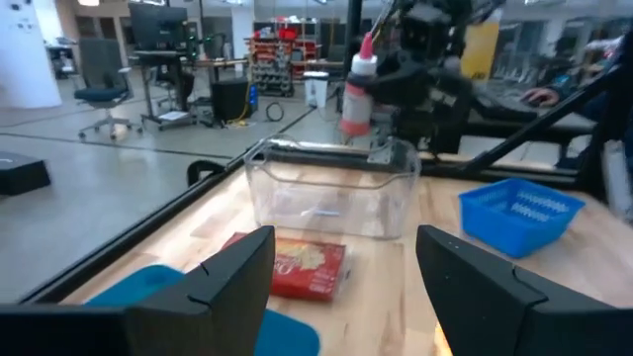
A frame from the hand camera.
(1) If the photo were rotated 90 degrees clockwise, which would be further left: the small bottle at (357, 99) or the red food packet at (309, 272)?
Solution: the red food packet
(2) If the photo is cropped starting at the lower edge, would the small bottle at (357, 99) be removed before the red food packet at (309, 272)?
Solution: no
